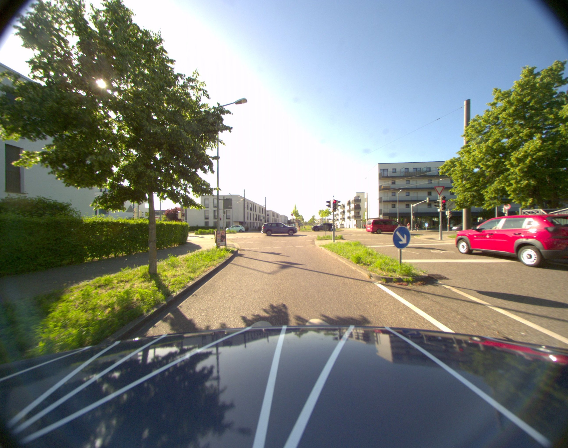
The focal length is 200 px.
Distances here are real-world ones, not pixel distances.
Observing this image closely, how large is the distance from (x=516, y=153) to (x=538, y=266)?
983cm

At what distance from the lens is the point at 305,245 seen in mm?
13379

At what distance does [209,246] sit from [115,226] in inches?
250

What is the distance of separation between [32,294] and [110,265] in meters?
3.19

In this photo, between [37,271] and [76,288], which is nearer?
[76,288]

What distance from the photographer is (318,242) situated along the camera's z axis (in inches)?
609

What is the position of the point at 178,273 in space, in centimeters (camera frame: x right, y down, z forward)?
(-333, 147, 621)

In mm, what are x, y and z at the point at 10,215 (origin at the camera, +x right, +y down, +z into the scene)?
(-9292, -376, 6741)

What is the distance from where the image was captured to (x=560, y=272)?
555 cm

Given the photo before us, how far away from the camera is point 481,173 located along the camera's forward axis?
44.6 feet

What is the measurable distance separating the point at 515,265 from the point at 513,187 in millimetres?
8167

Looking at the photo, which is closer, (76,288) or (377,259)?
(76,288)

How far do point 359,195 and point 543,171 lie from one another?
63.6 m

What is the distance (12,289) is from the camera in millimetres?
4787

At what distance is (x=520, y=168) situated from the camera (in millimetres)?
10928

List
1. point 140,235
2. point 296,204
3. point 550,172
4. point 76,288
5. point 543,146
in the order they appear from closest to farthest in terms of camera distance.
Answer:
point 76,288 → point 140,235 → point 543,146 → point 550,172 → point 296,204

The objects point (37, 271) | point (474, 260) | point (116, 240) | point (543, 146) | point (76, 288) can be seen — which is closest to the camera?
point (76, 288)

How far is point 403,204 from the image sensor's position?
48.3 meters

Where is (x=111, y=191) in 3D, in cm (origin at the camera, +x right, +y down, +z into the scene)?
(-467, -94, 536)

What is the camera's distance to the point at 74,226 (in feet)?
22.1

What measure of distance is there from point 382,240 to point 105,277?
52.7ft

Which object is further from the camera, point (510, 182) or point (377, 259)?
point (510, 182)

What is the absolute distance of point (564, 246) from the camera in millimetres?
5298
